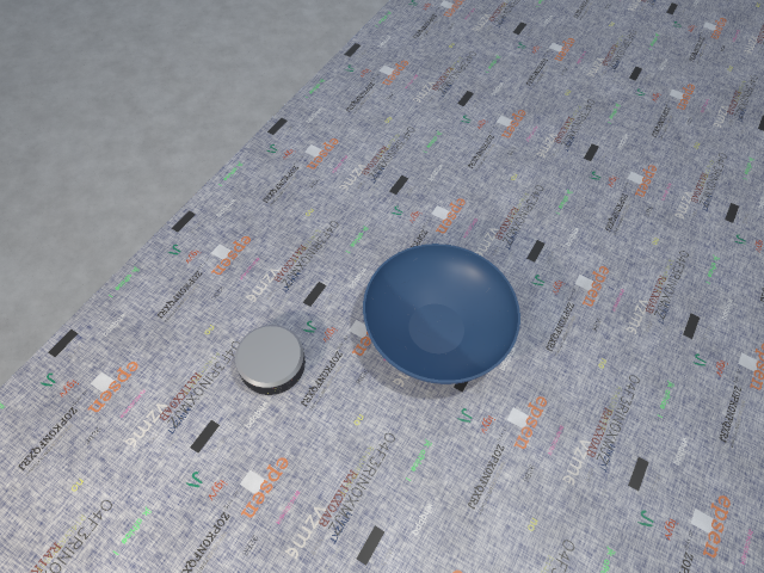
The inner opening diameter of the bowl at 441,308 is 19.4 cm.
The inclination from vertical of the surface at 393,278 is 44°.
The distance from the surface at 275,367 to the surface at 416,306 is 21.0 cm.
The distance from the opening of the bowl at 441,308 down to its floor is 5.5 cm.
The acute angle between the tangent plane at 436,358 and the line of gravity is 63°.
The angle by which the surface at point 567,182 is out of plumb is 90°.
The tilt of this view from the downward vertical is 31°.
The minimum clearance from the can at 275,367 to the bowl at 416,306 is 8.3 cm.
